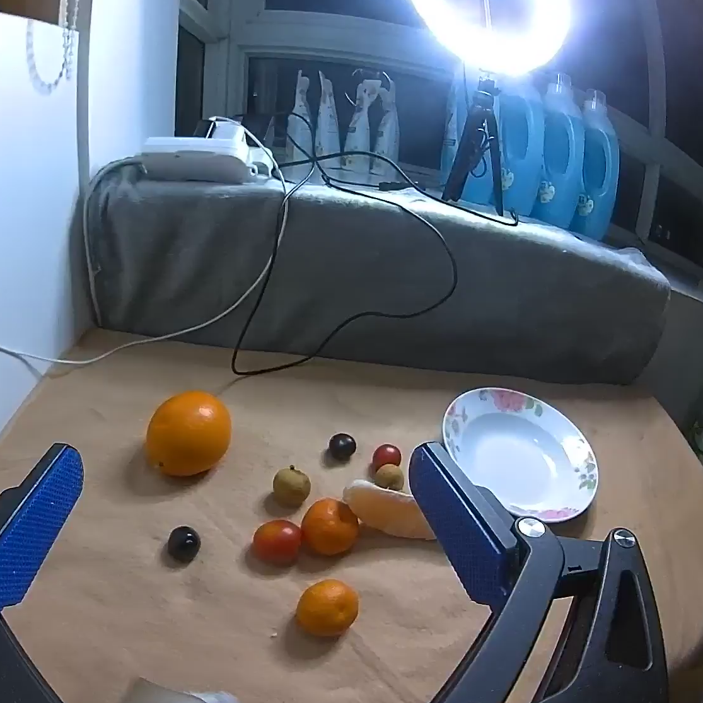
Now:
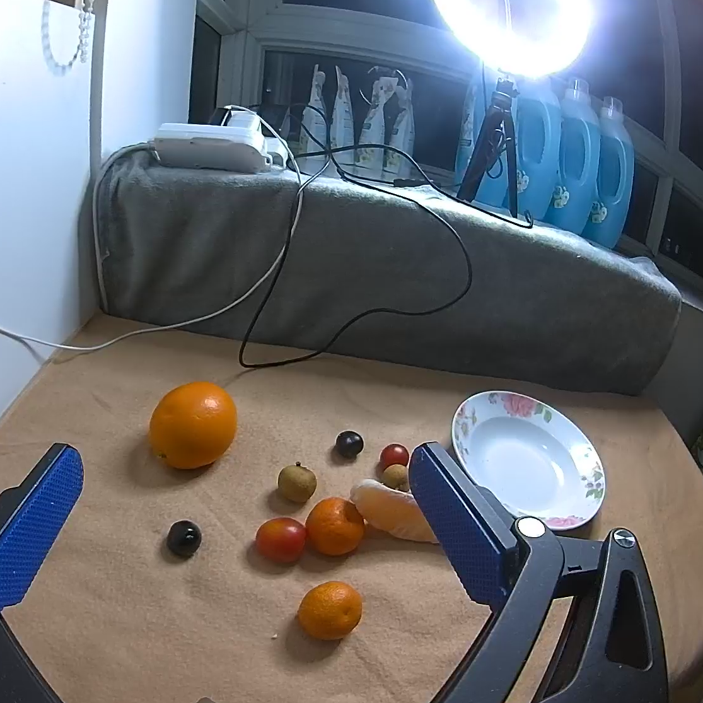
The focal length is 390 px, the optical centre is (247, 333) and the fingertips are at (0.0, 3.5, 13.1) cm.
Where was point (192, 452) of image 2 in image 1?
[188, 460]
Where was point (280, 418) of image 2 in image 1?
[273, 424]
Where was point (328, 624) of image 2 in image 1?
[324, 621]
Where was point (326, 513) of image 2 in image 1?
[320, 514]
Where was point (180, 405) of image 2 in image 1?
[175, 414]
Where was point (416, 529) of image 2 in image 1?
[409, 527]
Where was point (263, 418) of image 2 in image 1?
[256, 425]
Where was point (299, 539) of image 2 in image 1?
[295, 540]
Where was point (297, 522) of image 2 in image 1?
[292, 524]
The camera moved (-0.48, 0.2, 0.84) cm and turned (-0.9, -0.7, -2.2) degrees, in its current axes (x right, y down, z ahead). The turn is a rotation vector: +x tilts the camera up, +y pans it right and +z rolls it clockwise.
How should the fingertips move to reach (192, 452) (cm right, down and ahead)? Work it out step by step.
Match in image 1: (188, 460)
Lens distortion: small
Corrected for the turn = (188, 460) rotated by (0.9, 0.7, 2.2) degrees = (188, 451)
Shift in x = 188 - 192 = -4 px, too small to triangulate
Estimated depth ≈ 27.2 cm
Right of the camera ≈ -4.0 cm
Down from the camera ≈ 8.6 cm
From the fingertips = (right, down, depth) - fingertips = (-4.0, 8.6, 27.2) - (0.0, 3.5, 13.1) = (-4.0, 5.1, 14.1) cm
Is that point where the fingertips would close? no
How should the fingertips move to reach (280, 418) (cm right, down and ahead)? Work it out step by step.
Match in image 1: (273, 424)
Lens distortion: small
Corrected for the turn = (273, 424) rotated by (0.9, 0.7, 2.2) degrees = (274, 419)
Shift in x = 274 - 280 = -6 px, too small to triangulate
Estimated depth ≈ 34.8 cm
Right of the camera ≈ 3.1 cm
Down from the camera ≈ 7.8 cm
From the fingertips = (right, down, depth) - fingertips = (3.1, 7.8, 34.8) - (0.0, 3.5, 13.1) = (3.1, 4.3, 21.7) cm
Is that point where the fingertips would close? no
